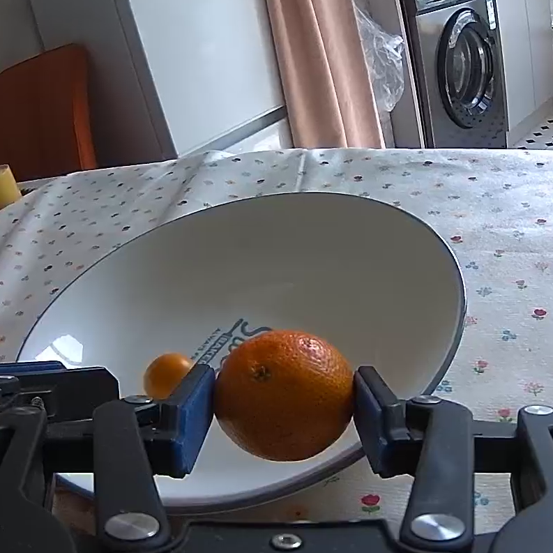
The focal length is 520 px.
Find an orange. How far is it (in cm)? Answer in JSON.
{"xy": [284, 388], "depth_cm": 12.3}
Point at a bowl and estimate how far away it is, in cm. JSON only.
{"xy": [353, 271], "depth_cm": 25.8}
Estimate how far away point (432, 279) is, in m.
0.21
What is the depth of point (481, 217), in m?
0.30
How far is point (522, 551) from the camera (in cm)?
4.9
